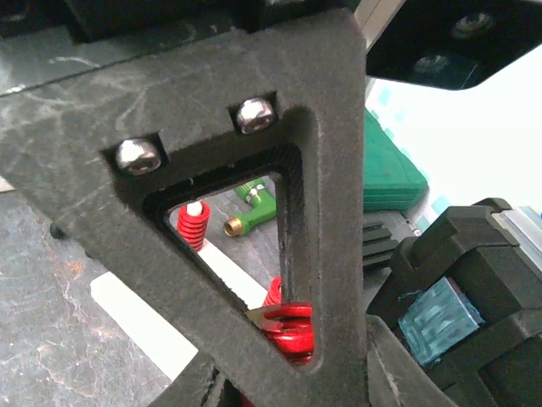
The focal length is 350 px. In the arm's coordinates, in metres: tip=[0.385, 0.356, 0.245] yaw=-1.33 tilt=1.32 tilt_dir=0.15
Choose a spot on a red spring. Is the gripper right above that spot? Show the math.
Red spring: at (192, 226)
Where the gripper would land: (291, 338)
Offset right in the image ≈ -0.043 m
Offset up in the image ≈ 0.198 m
Image right, in the arm's axes = (cos(yaw), sin(yaw)) = (cos(-1.33), sin(-1.33)) = (0.238, -0.971)
Image up, in the arm's axes = (-sin(yaw), cos(yaw)) = (0.971, 0.238)
Move = offset right × image right + offset up × image up = -0.043 × (0.238, -0.971) + 0.198 × (0.971, 0.238) = (0.182, 0.089) m
Target = tip + move = (0.385, 0.356) + (0.182, 0.089) = (0.567, 0.445) m
Distance to move = √(0.182² + 0.089²) = 0.203 m
Lined up (within 0.02 m)? 0.203 ≥ 0.02, so no
